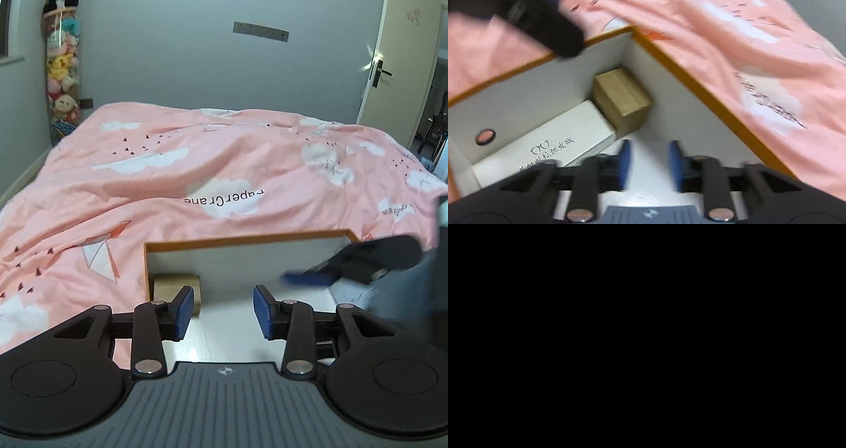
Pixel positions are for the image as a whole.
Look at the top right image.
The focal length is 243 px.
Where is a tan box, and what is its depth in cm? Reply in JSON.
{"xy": [621, 100], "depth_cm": 26.3}
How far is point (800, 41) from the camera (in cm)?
55.3
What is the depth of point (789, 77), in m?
0.43
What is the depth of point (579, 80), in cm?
25.9
